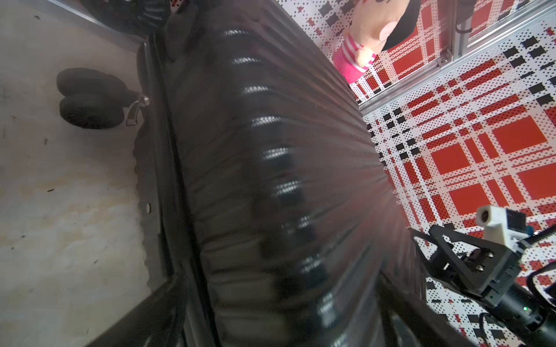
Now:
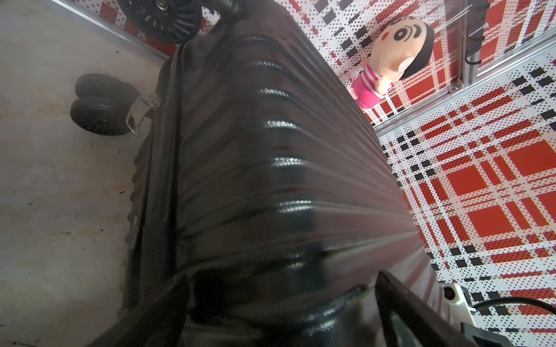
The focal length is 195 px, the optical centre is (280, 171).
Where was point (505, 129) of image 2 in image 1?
[492, 105]
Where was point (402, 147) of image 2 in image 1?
[388, 126]
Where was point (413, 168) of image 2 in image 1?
[398, 147]
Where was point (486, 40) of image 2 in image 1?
[479, 4]
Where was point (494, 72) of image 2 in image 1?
[485, 42]
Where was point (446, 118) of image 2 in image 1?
[434, 93]
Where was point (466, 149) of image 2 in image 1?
[452, 126]
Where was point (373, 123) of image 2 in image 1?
[358, 100]
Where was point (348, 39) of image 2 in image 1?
[327, 3]
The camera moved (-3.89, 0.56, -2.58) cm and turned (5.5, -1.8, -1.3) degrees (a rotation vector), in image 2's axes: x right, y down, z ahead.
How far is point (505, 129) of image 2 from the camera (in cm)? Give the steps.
In image 1: (492, 105)
Lens distortion: small
Corrected for the turn = (492, 105) rotated by (-5.5, 1.8, 1.3) degrees = (501, 128)
Shift in x = 501 − 505 = -4 px, too small to triangulate
Depth ≈ 52.7 cm
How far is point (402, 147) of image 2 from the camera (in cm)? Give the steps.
In image 1: (388, 126)
Lens distortion: small
Corrected for the turn = (388, 126) rotated by (-5.5, 1.8, 1.3) degrees = (395, 147)
Shift in x = 395 − 402 = -7 px, too small to triangulate
Depth ≈ 68.3 cm
